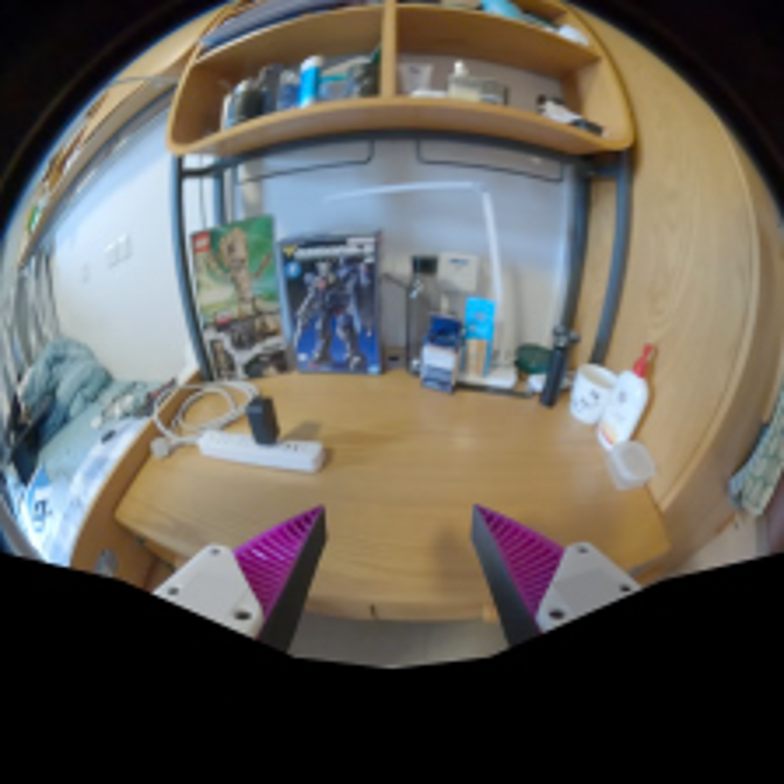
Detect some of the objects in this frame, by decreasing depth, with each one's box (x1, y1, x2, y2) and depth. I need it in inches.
- white desk lamp: [326, 182, 518, 388]; 24.5 in
- clear glass bottle: [406, 256, 441, 374]; 22.5 in
- robot model kit box: [276, 231, 382, 374]; 21.5 in
- robot model kit box: [192, 217, 290, 382]; 21.1 in
- white mug: [570, 364, 616, 424]; 19.2 in
- black cylindrical bottle: [539, 326, 578, 406]; 18.9 in
- white power strip: [200, 430, 326, 472]; 17.6 in
- black power adapter: [245, 396, 280, 444]; 16.5 in
- white lotion bottle: [598, 343, 654, 452]; 15.8 in
- clear plastic cup: [606, 441, 654, 490]; 14.4 in

